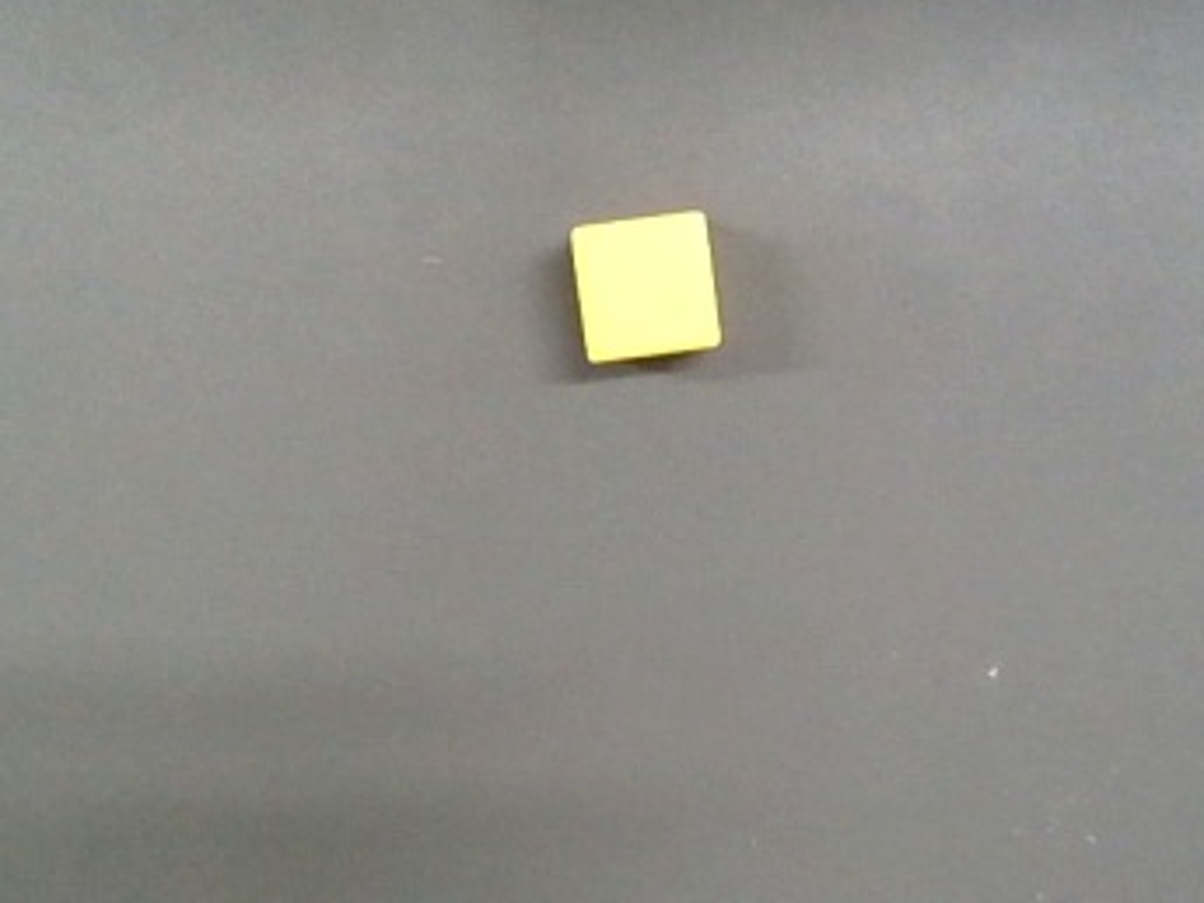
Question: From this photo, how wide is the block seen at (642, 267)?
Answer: 2.0 inches

